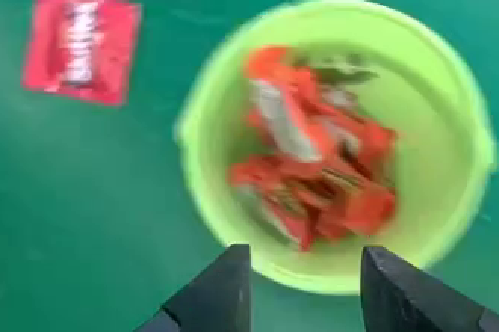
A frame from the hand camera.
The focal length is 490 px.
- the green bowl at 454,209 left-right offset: right: 7.9 centimeters
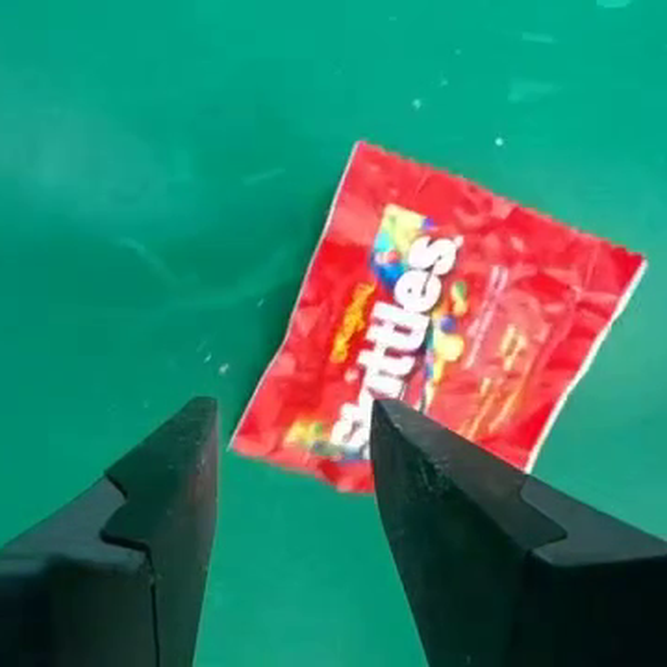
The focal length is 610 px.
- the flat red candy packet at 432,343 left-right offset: right: 3.4 centimeters
